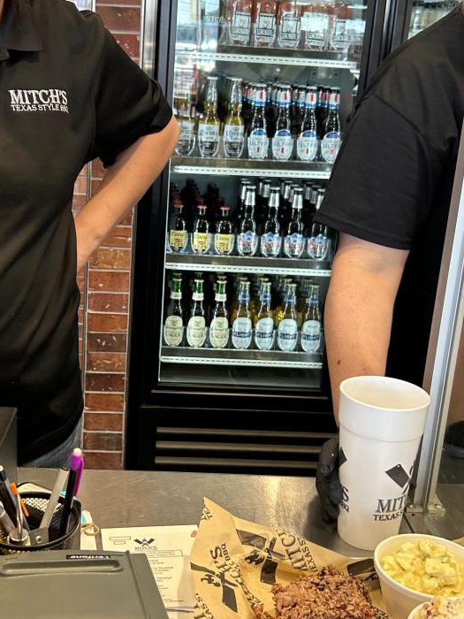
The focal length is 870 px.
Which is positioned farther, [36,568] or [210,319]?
[210,319]

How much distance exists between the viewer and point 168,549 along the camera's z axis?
1.16 metres

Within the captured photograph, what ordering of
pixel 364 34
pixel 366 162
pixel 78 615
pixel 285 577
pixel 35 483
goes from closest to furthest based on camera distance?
pixel 78 615, pixel 285 577, pixel 35 483, pixel 366 162, pixel 364 34

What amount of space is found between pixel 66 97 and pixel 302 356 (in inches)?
67.6

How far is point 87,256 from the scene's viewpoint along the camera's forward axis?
1.95 m

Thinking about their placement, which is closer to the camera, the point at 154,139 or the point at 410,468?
the point at 410,468

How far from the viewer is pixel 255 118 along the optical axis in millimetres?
2968

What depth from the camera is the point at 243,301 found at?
10.4 feet

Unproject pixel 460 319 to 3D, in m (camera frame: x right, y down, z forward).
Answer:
(0.33, 0.01, 1.28)

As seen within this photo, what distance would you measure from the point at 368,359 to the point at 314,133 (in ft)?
5.47

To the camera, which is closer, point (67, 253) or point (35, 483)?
point (35, 483)

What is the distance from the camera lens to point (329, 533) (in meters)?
1.25

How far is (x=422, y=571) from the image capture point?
3.41 ft

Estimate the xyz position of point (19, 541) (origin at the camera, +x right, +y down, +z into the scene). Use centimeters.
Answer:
(-24, 26, 96)

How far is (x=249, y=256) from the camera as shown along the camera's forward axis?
3.06m

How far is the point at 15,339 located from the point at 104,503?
1.55 ft

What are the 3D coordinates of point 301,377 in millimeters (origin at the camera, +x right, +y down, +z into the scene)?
(255, 249, 3243)

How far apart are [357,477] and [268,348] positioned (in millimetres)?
2018

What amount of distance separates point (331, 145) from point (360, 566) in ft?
6.89

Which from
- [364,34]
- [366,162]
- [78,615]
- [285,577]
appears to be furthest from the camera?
[364,34]

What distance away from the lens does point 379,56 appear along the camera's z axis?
279 cm

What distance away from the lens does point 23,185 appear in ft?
5.25

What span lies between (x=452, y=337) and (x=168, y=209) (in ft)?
5.95
